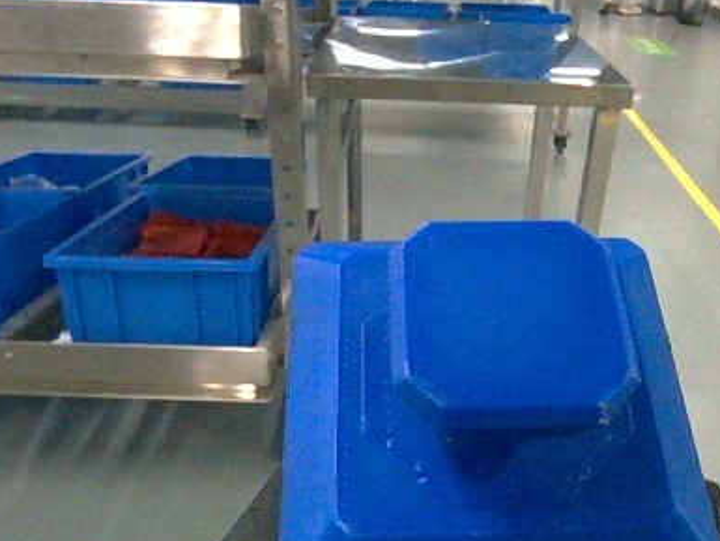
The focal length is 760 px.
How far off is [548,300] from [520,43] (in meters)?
1.62

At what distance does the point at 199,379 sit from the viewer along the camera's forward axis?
132.2 cm

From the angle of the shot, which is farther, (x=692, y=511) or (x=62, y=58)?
(x=62, y=58)

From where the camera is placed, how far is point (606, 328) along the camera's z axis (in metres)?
0.07

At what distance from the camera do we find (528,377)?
6.1cm

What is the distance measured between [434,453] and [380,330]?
0.02 m

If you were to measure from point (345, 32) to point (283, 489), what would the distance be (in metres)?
1.66

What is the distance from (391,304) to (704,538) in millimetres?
36

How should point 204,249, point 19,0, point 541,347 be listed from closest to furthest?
point 541,347 < point 19,0 < point 204,249

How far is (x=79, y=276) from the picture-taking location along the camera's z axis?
4.260ft

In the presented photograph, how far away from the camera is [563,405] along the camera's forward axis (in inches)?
2.34

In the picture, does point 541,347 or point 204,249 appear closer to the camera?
point 541,347

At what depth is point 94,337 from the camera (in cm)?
134.0

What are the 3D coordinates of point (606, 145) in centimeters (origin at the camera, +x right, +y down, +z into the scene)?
(42.2, -21.4, 128.6)

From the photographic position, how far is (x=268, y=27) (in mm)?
1176

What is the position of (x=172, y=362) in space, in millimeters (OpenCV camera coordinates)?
(-318, 159, 1314)

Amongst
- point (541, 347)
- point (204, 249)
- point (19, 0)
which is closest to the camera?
point (541, 347)

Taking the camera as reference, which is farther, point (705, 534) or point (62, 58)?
point (62, 58)

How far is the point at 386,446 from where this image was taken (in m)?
0.07

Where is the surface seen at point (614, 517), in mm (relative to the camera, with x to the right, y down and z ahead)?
(23, 22, 65)

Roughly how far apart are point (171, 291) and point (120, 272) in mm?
86

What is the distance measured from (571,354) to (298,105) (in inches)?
47.39

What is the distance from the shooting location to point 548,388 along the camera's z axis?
61 mm
